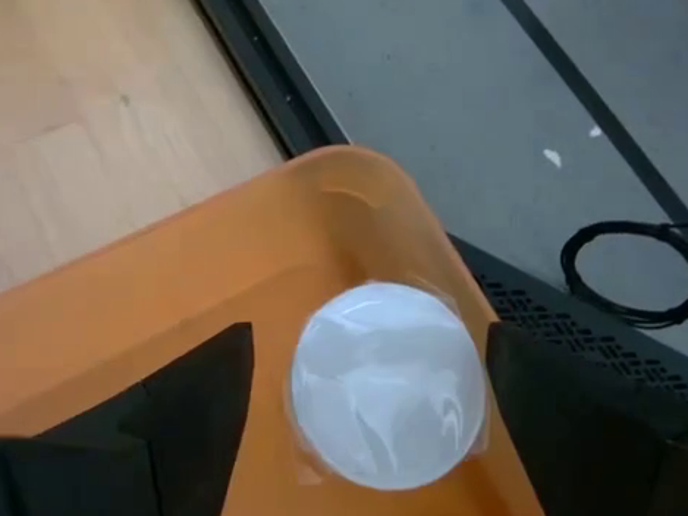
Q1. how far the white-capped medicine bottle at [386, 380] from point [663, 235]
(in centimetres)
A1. approximately 101.1 cm

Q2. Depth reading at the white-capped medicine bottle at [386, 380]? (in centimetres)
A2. approximately 10.4 cm

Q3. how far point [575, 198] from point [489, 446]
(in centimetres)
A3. approximately 123.3 cm

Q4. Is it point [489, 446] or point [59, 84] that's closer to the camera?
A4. point [489, 446]

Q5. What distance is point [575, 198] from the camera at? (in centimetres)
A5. approximately 123.4 cm

